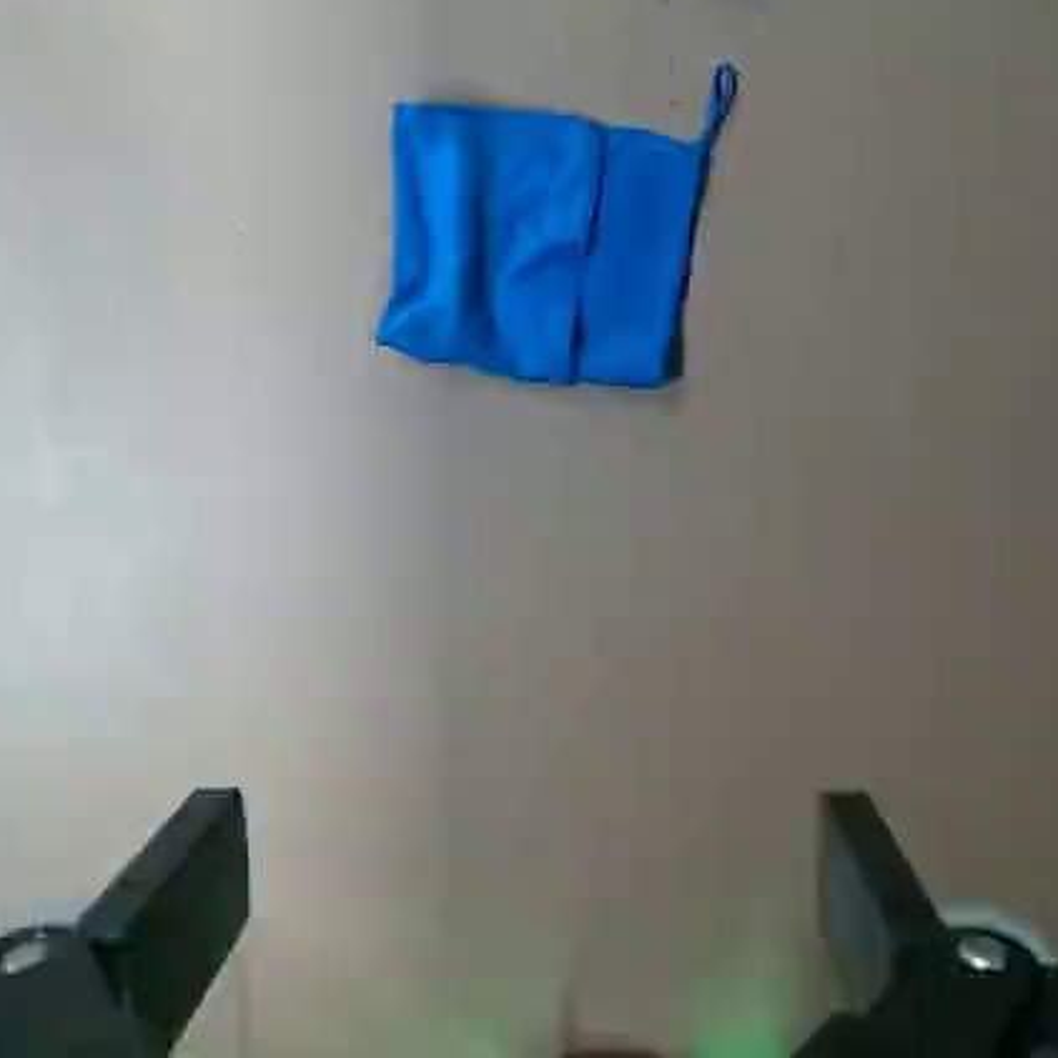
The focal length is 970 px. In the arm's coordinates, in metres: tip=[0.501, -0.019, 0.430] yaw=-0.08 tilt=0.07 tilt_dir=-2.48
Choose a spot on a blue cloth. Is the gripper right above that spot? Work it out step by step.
Blue cloth: at (542, 224)
Spot straight below the gripper: (615, 436)
Error right in the picture ≈ -0.040 m
Error up in the picture ≈ 0.123 m
Picture right, in the arm's axes = (cos(yaw), sin(yaw)) = (cos(-0.08), sin(-0.08)) = (0.997, -0.080)
Picture up, in the arm's axes = (-sin(yaw), cos(yaw)) = (0.080, 0.997)
Move = error right · picture right + error up · picture up = -0.040 · (0.997, -0.080) + 0.123 · (0.080, 0.997) = (-0.030, 0.126) m
Goal = tip + move = (0.501, -0.019) + (-0.030, 0.126) = (0.471, 0.107) m
Length of the move = √((-0.030)² + 0.126²) = 0.130 m
Lined up (within 0.02 m)? 0.130 ≥ 0.02, so no
